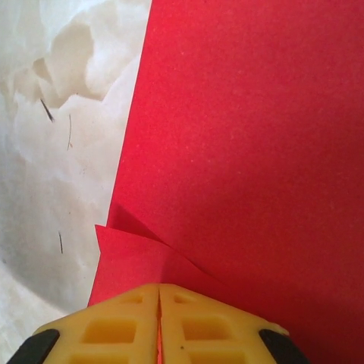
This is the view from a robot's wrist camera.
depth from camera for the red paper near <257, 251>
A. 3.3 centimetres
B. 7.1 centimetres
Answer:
B.
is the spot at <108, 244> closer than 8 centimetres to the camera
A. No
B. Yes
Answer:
A.
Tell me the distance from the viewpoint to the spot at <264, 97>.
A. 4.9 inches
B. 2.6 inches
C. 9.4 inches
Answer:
B.
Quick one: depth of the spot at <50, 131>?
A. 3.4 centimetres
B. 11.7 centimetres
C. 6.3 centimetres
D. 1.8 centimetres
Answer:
B.
